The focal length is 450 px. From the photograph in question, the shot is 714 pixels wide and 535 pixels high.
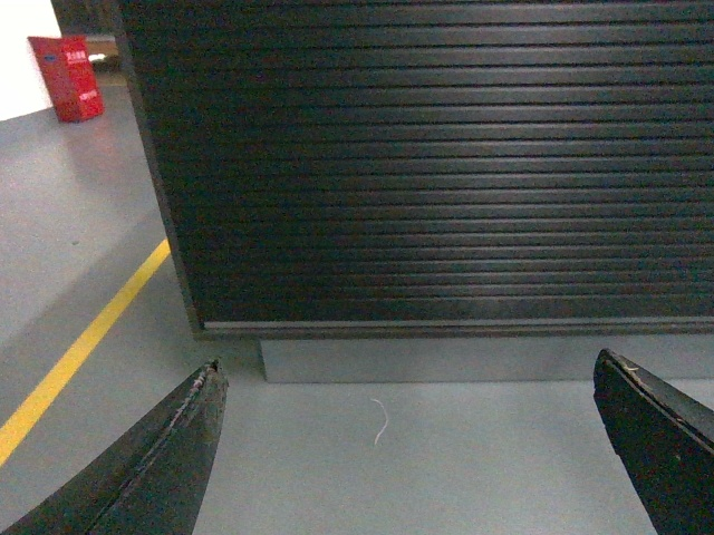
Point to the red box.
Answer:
[68, 77]

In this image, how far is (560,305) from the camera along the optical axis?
2.392ft

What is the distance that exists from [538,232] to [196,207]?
0.502 metres

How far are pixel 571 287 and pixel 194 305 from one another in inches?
24.08

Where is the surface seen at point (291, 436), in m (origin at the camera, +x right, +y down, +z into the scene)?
(-0.129, 0.272, 0.767)

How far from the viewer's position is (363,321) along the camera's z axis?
0.751 m

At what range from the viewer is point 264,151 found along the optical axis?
0.608 m

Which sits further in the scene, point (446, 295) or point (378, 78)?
point (446, 295)

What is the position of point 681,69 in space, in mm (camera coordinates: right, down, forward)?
(391, -260, 556)

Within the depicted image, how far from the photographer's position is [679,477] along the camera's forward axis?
7.6 centimetres

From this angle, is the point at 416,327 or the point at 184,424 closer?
the point at 184,424

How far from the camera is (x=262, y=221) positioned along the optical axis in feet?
2.159

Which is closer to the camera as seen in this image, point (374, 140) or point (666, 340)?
point (374, 140)

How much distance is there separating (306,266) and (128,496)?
24.86 inches

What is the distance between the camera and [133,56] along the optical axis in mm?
550

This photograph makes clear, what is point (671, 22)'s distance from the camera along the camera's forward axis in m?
0.533

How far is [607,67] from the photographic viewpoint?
1.827ft

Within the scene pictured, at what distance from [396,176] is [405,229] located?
0.080 meters
